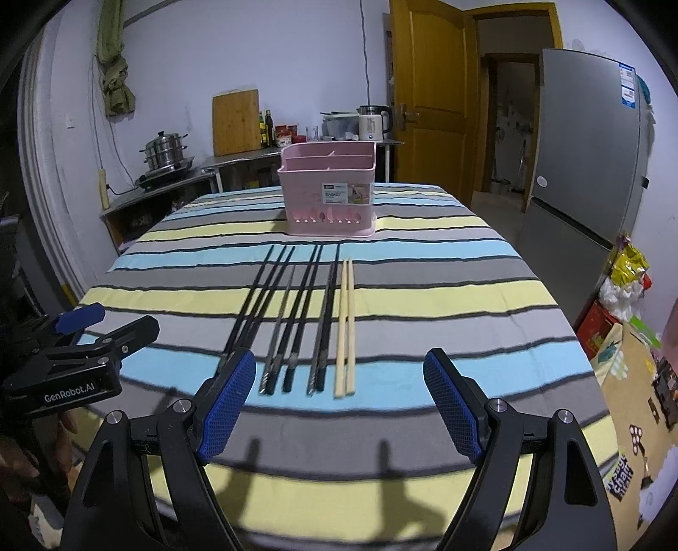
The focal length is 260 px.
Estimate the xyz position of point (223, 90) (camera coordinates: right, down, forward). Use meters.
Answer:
(-0.746, -1.282, 1.243)

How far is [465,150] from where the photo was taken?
5.617ft

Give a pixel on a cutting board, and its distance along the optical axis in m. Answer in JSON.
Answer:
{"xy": [235, 123], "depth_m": 1.367}

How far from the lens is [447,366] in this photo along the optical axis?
9.4 centimetres

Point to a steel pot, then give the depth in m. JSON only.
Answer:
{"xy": [165, 155], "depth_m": 1.096}

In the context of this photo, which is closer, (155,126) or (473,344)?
(473,344)

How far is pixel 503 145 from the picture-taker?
2.78 meters

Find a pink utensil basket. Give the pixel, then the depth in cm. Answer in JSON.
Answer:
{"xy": [329, 199], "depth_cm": 38.0}

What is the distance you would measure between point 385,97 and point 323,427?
7.042 ft

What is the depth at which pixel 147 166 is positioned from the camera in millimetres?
1304

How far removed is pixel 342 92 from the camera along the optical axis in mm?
1503

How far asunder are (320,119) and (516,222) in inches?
84.83

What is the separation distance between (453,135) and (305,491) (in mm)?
2137

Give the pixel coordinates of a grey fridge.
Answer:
(593,170)

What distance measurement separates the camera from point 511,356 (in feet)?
0.66

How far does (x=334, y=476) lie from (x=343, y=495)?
0.02 meters

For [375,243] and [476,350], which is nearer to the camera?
[476,350]

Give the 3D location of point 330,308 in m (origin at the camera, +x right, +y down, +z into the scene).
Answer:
(-0.007, 0.025, 0.273)

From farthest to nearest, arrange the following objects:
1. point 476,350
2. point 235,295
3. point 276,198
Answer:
point 276,198, point 235,295, point 476,350

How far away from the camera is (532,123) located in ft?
8.49

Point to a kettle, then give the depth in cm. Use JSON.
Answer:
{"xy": [373, 123], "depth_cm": 129.4}

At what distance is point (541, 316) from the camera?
0.23m
